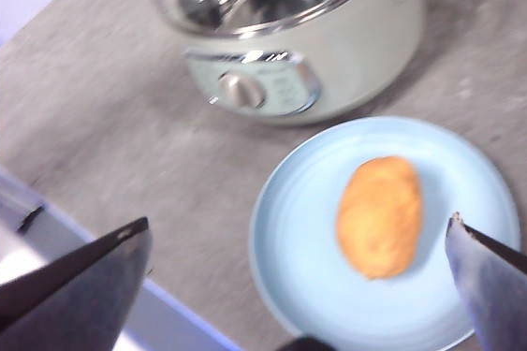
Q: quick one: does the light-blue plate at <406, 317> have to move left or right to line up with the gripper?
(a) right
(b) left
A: (b) left
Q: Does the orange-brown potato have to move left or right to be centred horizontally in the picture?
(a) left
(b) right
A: (a) left
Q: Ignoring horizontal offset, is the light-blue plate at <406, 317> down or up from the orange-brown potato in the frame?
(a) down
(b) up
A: (a) down
